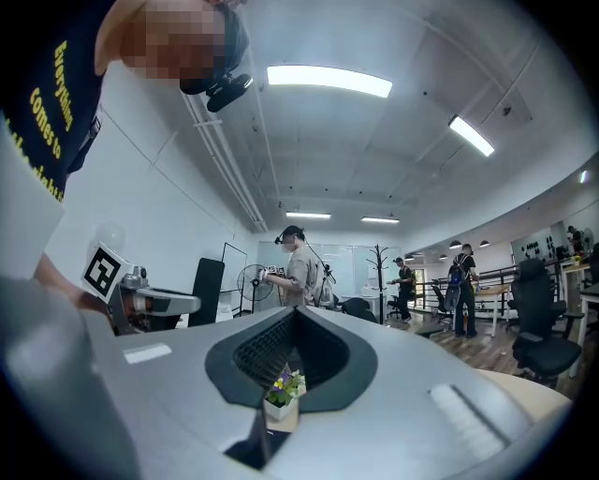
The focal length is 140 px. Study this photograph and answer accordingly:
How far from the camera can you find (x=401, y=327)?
2.55 metres

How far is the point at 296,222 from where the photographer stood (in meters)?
4.95

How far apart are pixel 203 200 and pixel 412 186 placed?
510.0cm

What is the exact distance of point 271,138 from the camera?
2.48 m

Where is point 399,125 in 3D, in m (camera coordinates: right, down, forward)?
(1.827, -2.041, 1.840)

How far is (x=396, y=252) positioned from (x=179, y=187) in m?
6.15

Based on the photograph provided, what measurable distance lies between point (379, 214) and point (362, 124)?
3431 millimetres

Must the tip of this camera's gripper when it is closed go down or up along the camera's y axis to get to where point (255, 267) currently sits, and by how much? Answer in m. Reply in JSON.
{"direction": "down", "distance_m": 0.619}

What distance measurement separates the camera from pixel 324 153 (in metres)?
2.77

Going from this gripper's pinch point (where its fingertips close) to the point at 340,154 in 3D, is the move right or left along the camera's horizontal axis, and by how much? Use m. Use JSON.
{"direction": "right", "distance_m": 0.910}

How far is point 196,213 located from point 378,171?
398.9 centimetres

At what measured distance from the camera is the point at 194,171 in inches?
69.83

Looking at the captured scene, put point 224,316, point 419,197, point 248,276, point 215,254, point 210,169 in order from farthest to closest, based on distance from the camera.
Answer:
1. point 419,197
2. point 248,276
3. point 215,254
4. point 210,169
5. point 224,316

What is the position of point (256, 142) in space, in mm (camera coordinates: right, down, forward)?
(-871, -1973, 2577)

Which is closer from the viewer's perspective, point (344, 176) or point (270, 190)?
point (344, 176)

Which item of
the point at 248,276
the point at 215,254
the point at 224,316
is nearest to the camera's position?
the point at 224,316

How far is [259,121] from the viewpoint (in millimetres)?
2113

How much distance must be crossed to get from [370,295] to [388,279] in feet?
5.35

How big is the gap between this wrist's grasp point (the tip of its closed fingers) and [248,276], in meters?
3.21

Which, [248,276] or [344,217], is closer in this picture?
[248,276]

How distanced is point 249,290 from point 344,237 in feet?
11.37

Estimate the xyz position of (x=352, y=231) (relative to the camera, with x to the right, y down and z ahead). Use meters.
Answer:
(1.910, -0.227, 4.845)

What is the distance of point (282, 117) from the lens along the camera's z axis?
2.05m

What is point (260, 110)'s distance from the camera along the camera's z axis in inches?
51.50

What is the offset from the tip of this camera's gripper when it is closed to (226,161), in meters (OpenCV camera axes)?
(-1.160, -1.287, 1.898)

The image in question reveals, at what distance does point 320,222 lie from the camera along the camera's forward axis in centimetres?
494.2
